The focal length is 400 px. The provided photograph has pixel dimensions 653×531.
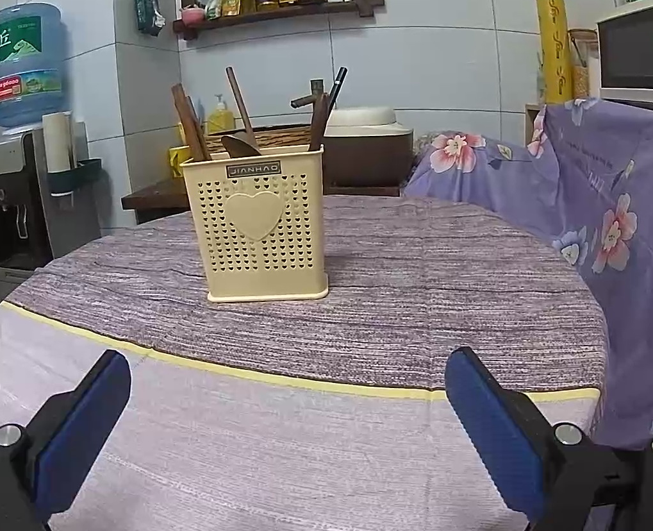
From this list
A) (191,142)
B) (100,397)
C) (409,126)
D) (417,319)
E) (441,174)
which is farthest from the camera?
(409,126)

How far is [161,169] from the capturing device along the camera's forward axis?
125.3 cm

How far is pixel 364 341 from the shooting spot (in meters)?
0.339

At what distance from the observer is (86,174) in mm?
961

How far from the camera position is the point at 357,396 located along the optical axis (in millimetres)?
276

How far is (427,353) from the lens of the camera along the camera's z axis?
31.5cm

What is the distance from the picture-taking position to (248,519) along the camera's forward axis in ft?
0.588

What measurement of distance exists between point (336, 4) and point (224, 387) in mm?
1239

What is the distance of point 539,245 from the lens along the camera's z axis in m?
0.498

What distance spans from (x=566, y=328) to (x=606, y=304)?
424mm

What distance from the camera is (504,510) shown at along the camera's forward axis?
0.169 meters

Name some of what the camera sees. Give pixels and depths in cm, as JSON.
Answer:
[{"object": "table", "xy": [415, 288], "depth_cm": 42.3}]

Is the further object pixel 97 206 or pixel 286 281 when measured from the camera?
pixel 97 206

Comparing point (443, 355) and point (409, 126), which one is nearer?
point (443, 355)

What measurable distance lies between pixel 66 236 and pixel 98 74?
20.24 inches

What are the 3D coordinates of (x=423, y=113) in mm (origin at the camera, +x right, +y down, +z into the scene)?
(347, -520, 1269)

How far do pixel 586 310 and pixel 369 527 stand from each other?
0.306 m

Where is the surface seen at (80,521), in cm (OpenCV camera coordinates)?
(-13.6, 15.3, 15.9)
